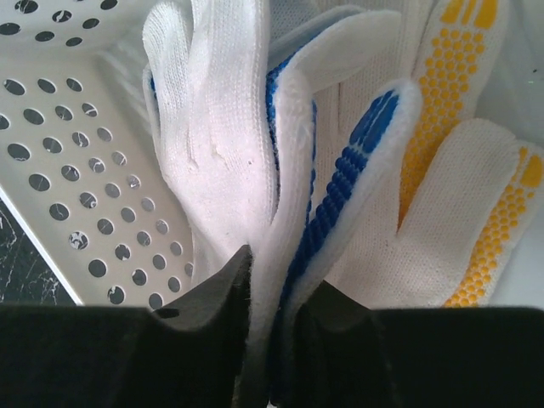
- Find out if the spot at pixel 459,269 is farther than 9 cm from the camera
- yep
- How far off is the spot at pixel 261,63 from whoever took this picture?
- 10.3 cm
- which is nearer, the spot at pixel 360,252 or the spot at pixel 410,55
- the spot at pixel 410,55
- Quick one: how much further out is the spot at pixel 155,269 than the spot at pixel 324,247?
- 8.5 cm
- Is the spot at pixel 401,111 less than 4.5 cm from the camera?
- nope
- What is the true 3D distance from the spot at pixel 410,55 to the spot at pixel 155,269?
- 15.6 cm
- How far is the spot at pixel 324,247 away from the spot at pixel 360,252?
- 7.7 cm
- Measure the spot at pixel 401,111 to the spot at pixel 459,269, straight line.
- 9.1 cm
